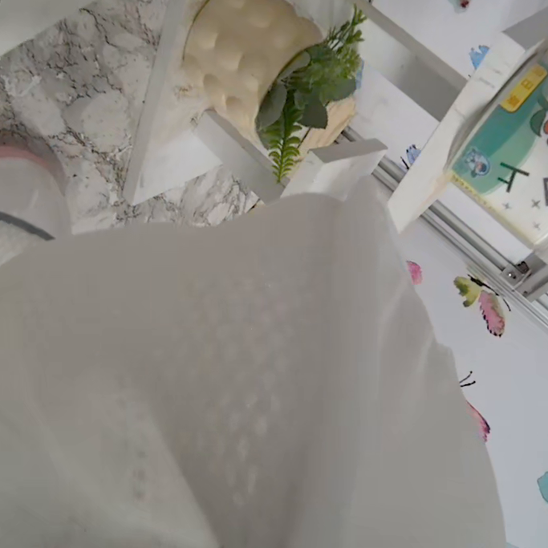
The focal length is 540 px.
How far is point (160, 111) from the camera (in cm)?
45.9
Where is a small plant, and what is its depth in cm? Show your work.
Location: (315, 81)
Opposite edges: (266, 147), (364, 20)
Size in the image = sqrt((364 - 266)^2 + (147 - 20)^2) = 160 px
Real size ≈ 10.8 cm
Distance = focal length * real size / size in the image = 540 * 10.8 / 160 = 36.5 cm
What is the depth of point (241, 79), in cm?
40.0
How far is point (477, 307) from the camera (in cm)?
85.1
